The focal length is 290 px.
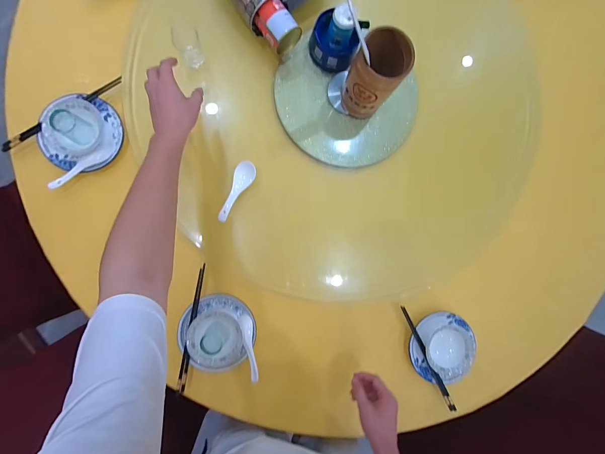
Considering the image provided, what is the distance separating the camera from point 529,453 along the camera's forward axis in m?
0.767

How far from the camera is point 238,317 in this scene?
2.125 feet

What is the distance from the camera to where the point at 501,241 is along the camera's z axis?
0.757m

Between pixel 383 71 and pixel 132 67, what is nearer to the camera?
pixel 383 71

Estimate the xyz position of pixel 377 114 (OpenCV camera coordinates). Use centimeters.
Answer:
(17.8, -26.9, 70.1)

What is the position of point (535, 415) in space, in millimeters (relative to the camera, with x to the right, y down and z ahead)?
(613, 498, 774)

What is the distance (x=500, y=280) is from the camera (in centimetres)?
76.4

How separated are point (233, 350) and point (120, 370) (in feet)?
1.293

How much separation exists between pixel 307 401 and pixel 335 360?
0.110 meters

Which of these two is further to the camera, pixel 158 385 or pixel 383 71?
pixel 383 71

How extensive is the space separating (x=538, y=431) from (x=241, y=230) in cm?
91.9

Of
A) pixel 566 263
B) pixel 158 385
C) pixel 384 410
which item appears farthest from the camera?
pixel 566 263

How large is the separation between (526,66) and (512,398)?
894mm

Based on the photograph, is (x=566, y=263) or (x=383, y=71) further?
(x=566, y=263)

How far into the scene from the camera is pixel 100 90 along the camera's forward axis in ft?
2.069

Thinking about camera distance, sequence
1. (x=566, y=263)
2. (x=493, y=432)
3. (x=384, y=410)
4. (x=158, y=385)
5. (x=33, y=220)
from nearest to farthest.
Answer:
(x=158, y=385)
(x=384, y=410)
(x=33, y=220)
(x=566, y=263)
(x=493, y=432)

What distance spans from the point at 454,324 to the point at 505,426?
0.398 meters

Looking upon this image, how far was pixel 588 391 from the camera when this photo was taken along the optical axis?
1128 mm

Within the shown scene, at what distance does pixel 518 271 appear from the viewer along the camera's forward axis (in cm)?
74.7

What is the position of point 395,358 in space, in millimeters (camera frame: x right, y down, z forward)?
(224, 316, 706)

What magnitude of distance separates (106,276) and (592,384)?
1.632 m

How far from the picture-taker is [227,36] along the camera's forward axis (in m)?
0.692

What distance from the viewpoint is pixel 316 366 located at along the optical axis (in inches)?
27.10
